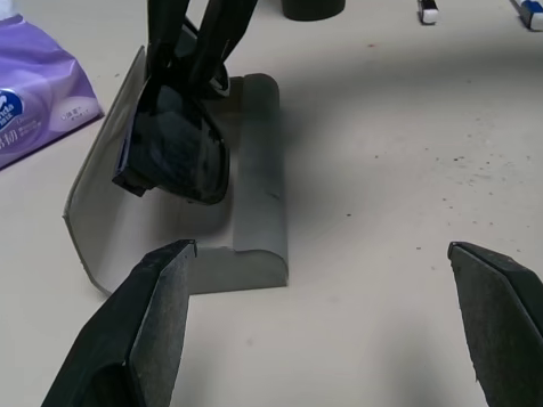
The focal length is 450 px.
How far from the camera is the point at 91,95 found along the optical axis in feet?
1.03

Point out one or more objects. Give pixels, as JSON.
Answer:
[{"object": "open grey oblong glasses case", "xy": [245, 173]}]

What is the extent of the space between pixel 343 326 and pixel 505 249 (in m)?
0.08

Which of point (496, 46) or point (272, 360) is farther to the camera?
point (496, 46)

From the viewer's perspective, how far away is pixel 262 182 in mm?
213

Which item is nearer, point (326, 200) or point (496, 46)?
point (326, 200)

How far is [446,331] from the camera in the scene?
17.0 centimetres

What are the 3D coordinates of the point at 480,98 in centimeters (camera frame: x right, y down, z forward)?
(13.3, -6.6, 28.1)

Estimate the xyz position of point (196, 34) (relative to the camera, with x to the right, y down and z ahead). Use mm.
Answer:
(-38, -86, 229)

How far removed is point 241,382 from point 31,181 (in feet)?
0.65

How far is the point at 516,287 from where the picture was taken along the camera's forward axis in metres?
0.09

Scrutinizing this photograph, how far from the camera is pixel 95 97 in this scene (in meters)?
0.32

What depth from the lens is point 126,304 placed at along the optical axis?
8.7 centimetres

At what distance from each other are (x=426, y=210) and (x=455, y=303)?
5.4 centimetres

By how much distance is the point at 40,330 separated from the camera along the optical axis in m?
0.20

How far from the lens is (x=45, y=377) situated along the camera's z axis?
0.18 metres

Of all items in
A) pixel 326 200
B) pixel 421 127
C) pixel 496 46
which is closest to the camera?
pixel 326 200

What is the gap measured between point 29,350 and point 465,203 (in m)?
0.21
